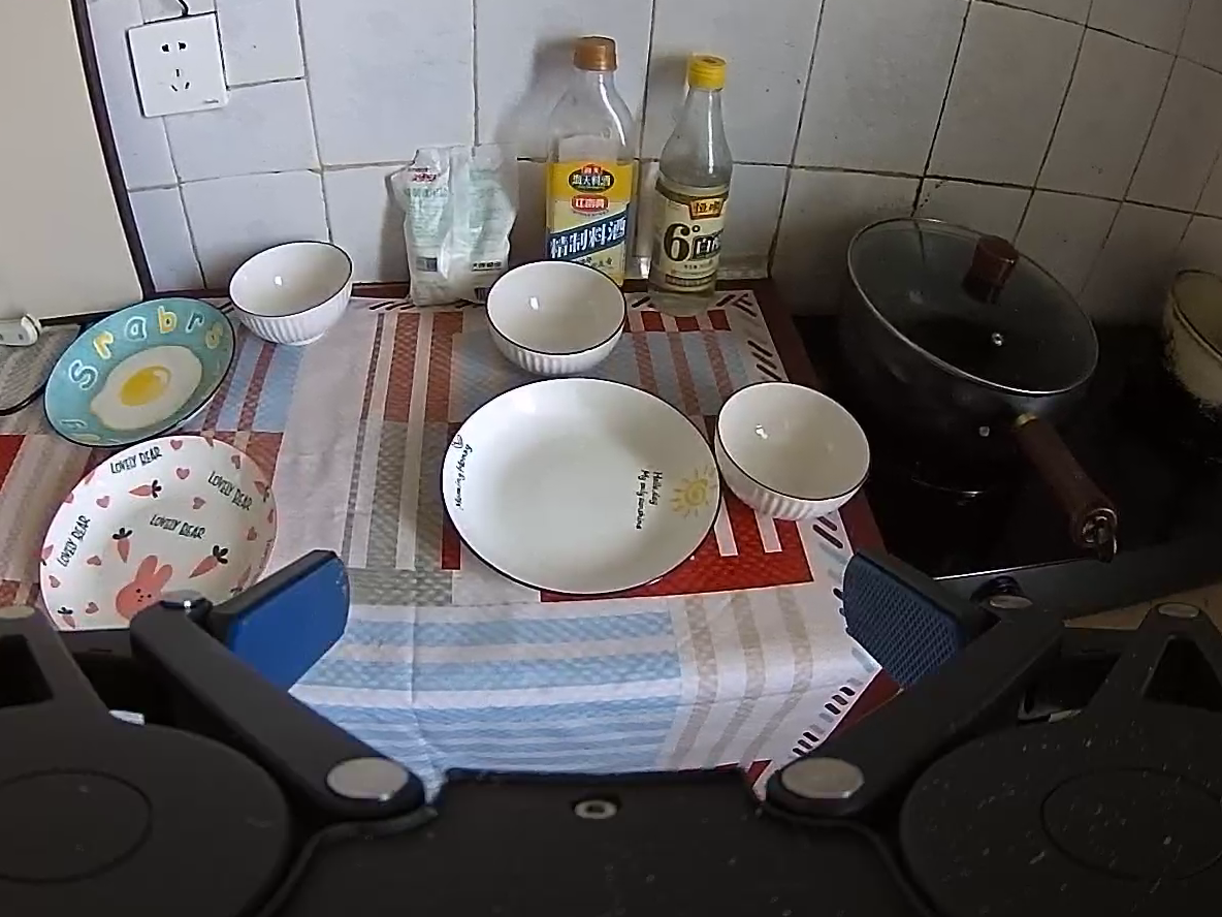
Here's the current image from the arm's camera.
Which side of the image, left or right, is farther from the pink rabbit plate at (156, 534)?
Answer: Right.
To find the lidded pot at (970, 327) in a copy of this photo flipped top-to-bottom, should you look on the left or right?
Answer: Right.
